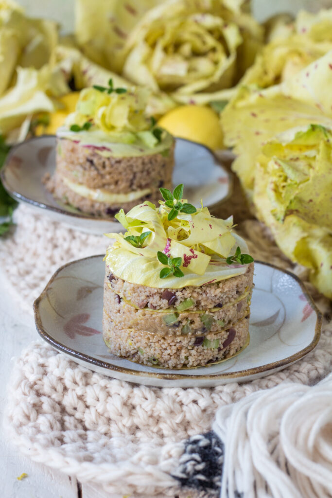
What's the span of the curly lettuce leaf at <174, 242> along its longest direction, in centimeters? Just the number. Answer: 7
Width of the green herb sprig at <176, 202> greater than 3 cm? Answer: No
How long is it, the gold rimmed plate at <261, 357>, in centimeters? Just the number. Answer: 16
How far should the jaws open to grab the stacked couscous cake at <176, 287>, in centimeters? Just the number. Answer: 8
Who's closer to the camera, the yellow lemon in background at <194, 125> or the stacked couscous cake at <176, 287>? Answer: stacked couscous cake
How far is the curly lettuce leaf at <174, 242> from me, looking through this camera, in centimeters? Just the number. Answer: 46
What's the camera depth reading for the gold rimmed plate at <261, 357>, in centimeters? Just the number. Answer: 49
